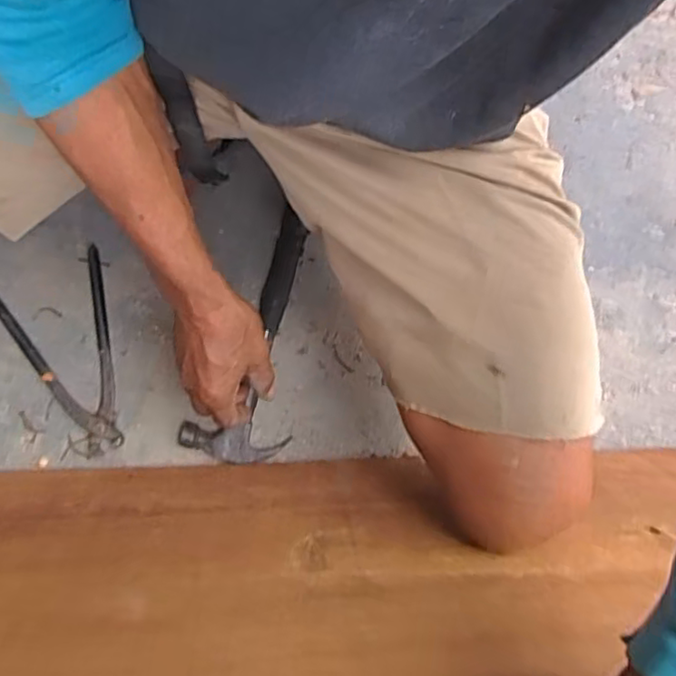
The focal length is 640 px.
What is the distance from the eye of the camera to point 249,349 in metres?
0.530

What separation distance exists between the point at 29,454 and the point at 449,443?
0.443 meters

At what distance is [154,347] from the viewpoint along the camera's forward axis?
685 mm

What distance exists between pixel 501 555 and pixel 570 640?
91mm

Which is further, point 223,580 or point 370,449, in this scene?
point 370,449

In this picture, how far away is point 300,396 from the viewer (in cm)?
69.5

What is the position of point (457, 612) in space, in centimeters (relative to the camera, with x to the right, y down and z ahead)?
(7.5, 17.4, 43.3)

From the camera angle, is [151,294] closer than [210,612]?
No

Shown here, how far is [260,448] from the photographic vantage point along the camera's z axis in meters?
0.675

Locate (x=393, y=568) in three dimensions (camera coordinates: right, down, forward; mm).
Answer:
(38, 164, 482)

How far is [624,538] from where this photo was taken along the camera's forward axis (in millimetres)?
531

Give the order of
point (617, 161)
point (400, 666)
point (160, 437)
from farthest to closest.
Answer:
point (617, 161)
point (160, 437)
point (400, 666)

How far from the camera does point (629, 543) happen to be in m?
0.524

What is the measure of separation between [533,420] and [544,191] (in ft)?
0.517

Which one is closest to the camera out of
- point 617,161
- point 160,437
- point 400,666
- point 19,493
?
point 400,666

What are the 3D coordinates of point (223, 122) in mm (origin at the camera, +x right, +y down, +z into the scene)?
(-89, -167, 474)

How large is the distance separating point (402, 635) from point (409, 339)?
0.188 metres

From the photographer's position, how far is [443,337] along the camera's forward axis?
1.479 feet

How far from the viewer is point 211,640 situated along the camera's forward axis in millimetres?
406

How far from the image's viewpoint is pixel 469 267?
0.428 metres

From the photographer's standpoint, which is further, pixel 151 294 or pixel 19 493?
pixel 151 294

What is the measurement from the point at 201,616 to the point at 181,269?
0.776 ft

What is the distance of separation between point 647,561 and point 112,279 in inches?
21.91
